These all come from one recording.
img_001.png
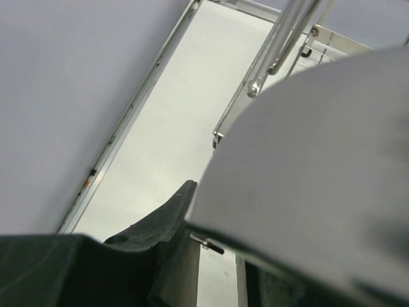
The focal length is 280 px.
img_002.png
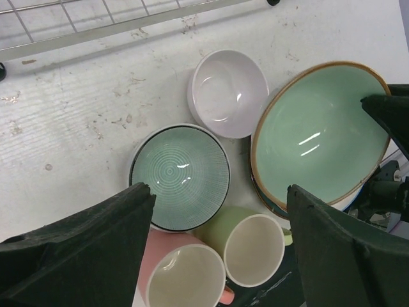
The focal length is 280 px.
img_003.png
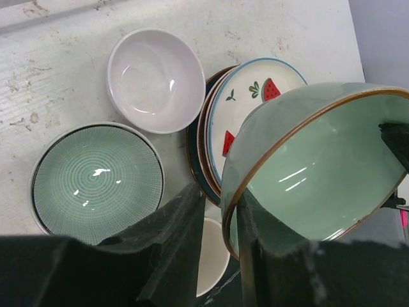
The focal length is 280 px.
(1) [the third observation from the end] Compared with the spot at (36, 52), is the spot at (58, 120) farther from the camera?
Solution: Yes.
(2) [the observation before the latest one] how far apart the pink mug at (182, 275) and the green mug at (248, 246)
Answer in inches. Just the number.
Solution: 3.5
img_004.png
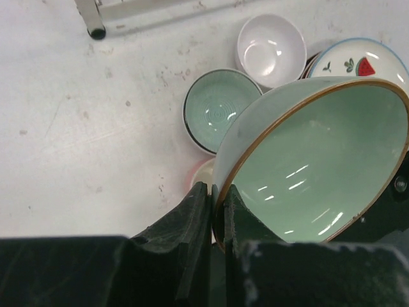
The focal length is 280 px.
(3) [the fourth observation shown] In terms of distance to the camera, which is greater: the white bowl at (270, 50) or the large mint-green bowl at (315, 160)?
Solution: white bowl
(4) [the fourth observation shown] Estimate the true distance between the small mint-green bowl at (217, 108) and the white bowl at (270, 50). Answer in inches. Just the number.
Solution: 6.0
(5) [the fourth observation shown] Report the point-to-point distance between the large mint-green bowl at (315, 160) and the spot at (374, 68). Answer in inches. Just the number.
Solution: 13.7
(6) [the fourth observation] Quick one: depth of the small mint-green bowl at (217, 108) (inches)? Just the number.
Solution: 15.2
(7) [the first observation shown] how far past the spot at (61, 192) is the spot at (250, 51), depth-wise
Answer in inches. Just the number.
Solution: 3.4
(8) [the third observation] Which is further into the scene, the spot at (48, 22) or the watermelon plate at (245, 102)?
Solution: watermelon plate at (245, 102)
